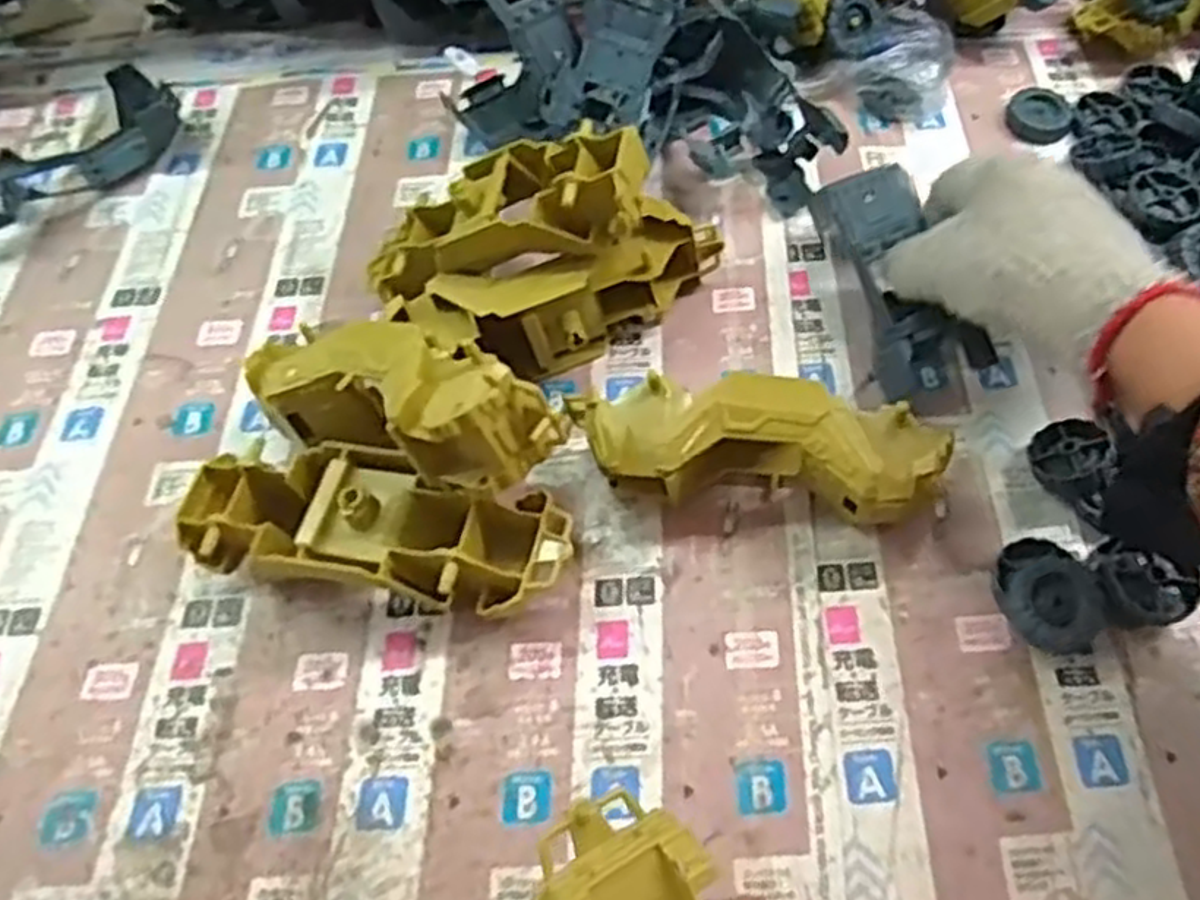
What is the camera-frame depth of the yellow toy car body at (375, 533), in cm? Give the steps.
Edge pixels: (185, 494), (569, 562)
Actual size parallel to the image plane ≈ 17.5 cm
Size in the image = √((569 - 185)² + (562 - 494)²) = 390 px
Focal length ≈ 990 px
Depth = focal length · actual size / size in the image = 990 · 17.5 / 390 = 44.4 cm
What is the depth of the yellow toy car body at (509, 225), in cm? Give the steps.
Edge pixels: (383, 243), (650, 169)
Actual size parallel to the image plane ≈ 13.7 cm
Size in the image = √((650 - 383)² + (243 - 169)²) = 277 px
Depth = focal length · actual size / size in the image = 990 · 13.7 / 277 = 49.0 cm
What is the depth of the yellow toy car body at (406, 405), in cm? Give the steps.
Edge pixels: (251, 355), (563, 440)
Actual size parallel to the image plane ≈ 14.4 cm
Size in the image = √((563 - 251)² + (440 - 355)²) = 323 px
Depth = focal length · actual size / size in the image = 990 · 14.4 / 323 = 44.1 cm
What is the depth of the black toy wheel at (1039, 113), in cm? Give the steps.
Edge pixels: (1003, 117), (1075, 117)
Actual size parallel to the image plane ≈ 4.4 cm
Size in the image = 1075 - 1003 = 72 px
Depth = focal length · actual size / size in the image = 990 · 4.4 / 72 = 60.5 cm
